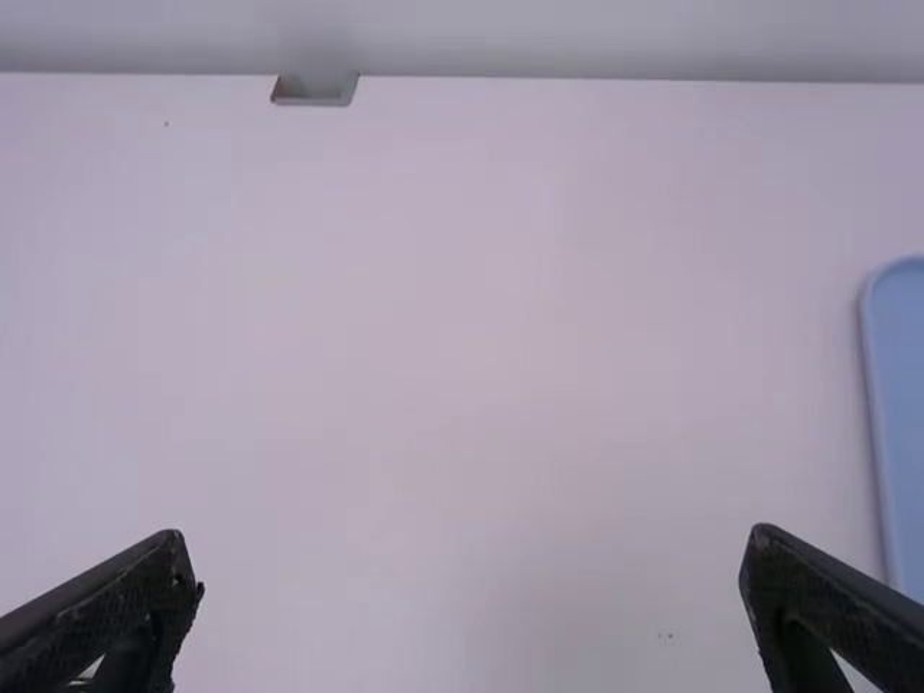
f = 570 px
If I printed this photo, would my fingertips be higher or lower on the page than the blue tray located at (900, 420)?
The fingertips are lower in the photo.
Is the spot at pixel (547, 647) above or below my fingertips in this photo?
The spot at pixel (547, 647) appears below the fingertips in the photo.
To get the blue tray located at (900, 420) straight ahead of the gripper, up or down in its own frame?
Go down.
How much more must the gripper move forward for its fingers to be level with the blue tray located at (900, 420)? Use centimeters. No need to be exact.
17 cm along the approach axis.
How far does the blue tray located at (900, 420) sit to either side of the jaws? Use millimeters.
215 mm right, roughly.
